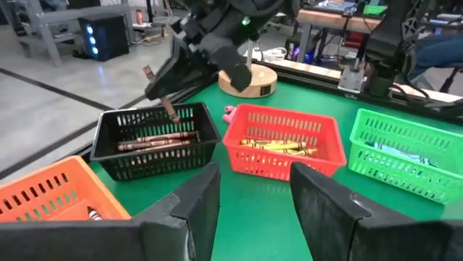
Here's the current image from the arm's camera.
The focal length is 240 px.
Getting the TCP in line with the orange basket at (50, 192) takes 0.204 metres left and 0.088 metres down.
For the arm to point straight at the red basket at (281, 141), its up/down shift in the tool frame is 0.087 metres down.
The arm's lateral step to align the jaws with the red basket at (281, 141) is 0.066 metres right.
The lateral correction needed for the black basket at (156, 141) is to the left.
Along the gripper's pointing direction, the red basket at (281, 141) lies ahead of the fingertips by 0.254 metres.
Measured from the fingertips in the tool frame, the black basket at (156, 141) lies 0.127 metres left, 0.078 metres down and 0.231 metres forward.
